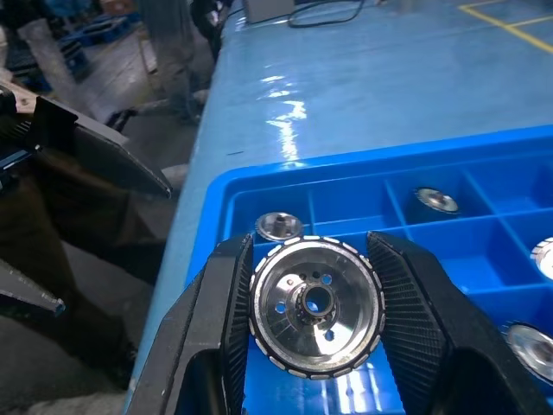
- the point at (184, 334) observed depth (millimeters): 62
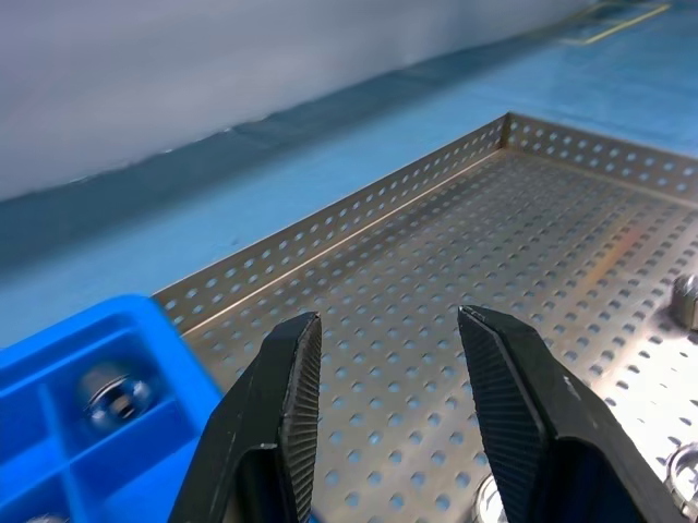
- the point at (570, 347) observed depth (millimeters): 261
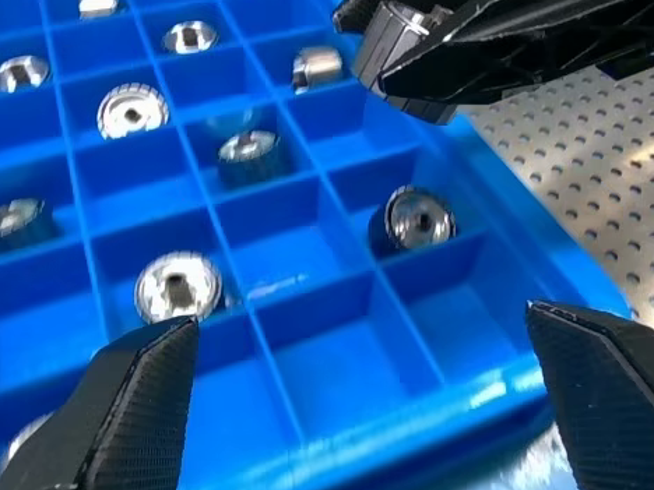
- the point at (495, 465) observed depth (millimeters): 214
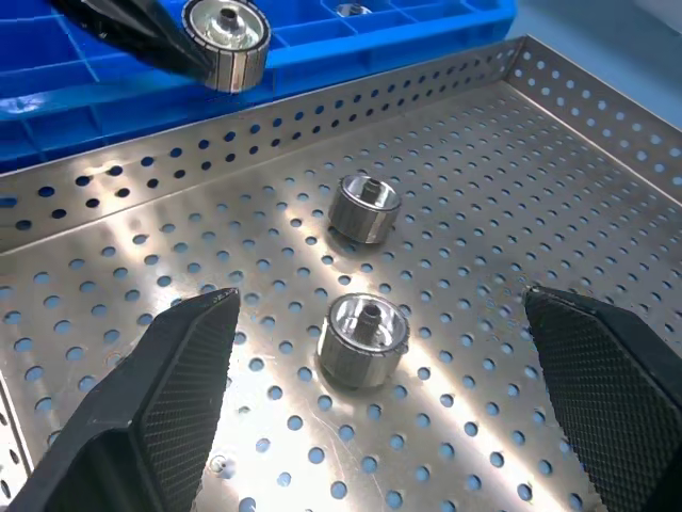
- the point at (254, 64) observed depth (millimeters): 196
